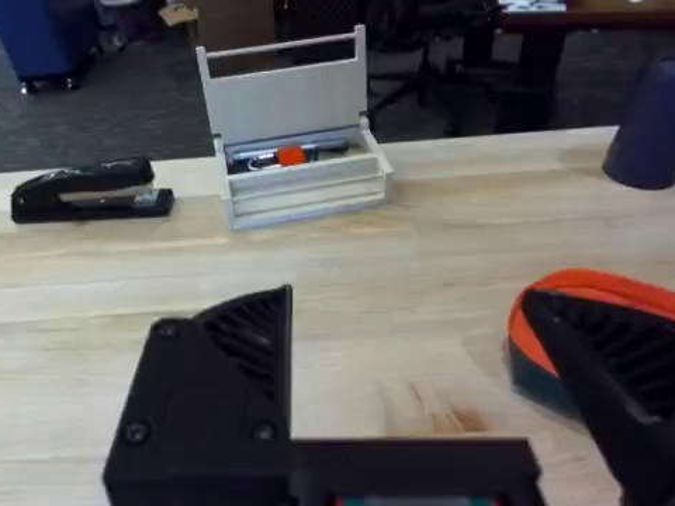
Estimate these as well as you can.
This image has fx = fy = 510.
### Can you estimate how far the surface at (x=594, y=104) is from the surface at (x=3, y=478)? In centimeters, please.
274.4cm

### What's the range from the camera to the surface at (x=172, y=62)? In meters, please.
3.293m

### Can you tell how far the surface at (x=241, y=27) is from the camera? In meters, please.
2.938m

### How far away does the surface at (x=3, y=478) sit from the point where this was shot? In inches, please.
13.6in

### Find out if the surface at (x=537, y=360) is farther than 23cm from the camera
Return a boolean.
True

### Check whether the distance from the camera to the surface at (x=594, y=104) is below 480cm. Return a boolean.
True

